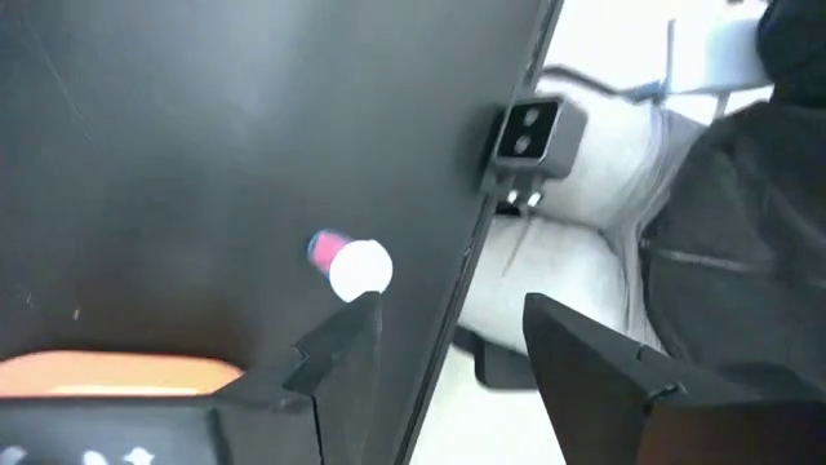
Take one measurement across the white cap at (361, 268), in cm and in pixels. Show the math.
True size ≈ 3.1 cm
Endpoints: (328, 279), (391, 259)
Apparent size = √((391 - 328)² + (279 - 259)²) = 66 px
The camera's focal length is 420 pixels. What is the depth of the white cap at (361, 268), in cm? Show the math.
Distance from the camera = focal length × true size / apparent size = 420 × 3.1 / 66 = 19.7 cm
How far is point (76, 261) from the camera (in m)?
0.19
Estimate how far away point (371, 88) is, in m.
0.25
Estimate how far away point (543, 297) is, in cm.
10.2
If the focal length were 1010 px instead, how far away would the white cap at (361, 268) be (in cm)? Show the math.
Distance from the camera = focal length × true size / apparent size = 1010 × 3.1 / 66 = 47.4 cm
